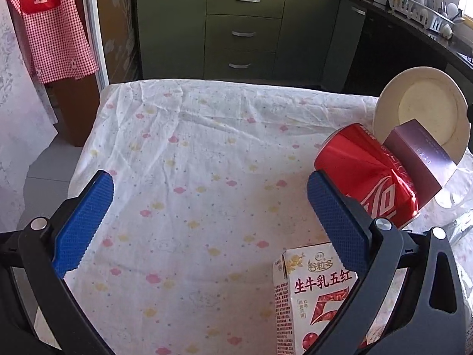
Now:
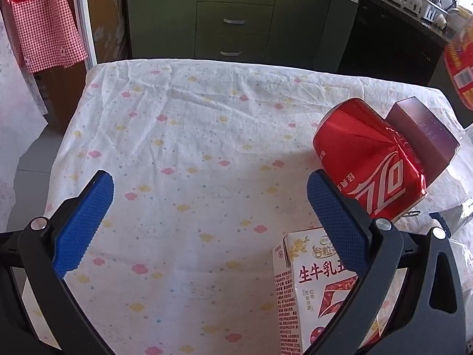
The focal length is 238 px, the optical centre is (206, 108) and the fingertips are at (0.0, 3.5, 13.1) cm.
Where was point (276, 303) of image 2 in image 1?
[275, 311]
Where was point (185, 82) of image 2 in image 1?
[195, 105]
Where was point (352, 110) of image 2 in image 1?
[351, 136]
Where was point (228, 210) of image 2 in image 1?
[234, 227]
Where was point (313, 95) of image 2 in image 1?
[317, 116]
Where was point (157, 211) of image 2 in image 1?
[169, 227]
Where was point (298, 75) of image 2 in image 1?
[303, 97]
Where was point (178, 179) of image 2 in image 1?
[189, 197]
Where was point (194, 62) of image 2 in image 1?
[204, 84]
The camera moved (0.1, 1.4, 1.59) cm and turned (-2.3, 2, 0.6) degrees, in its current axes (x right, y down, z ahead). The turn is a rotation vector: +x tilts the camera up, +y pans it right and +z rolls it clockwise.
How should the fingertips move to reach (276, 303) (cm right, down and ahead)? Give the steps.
In image 1: (275, 311)
Lens distortion: too large to triangulate
Depth by eye ≈ 11.1 cm
Right of the camera ≈ 4.6 cm
Down from the camera ≈ 12.8 cm
Offset = (right, down, depth) − fingertips = (4.6, 12.8, 11.1) − (0.0, 3.5, 13.1) = (4.6, 9.3, -2.0) cm
Would closing now pinch that exact spot? no
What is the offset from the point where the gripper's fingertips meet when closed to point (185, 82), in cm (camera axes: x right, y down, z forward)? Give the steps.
In image 1: (195, 105)
Lens distortion: small
With the camera's turn undone = (195, 105) rotated by (2.3, -2, -0.6) degrees = (187, 96)
Shift in y = 96 − 82 = 14 px
Pixels from centre = 96 − 108 = -12 px
Depth = (focal length × move down − pixels from centre × move ahead) / shift = (238 × 1.4 − (-12) × 1.59) / 14 = (333.2 − (-19.08)) / 14 = 352.28 / 14 = 25.2 cm
Right of the camera = (x − centre x) × depth / focal length = (185 − 206) × 25.2 / 238 = -2.2 cm
Down from the camera = (y − centre y) × depth / focal length = (82 − 108) × 25.2 / 238 = -2.8 cm
Offset = (right, down, depth) − fingertips = (-2.2, -2.8, 25.2) − (0.0, 3.5, 13.1) = (-2.2, -6.3, 12.1) cm
Would closing now pinch that exact spot? no
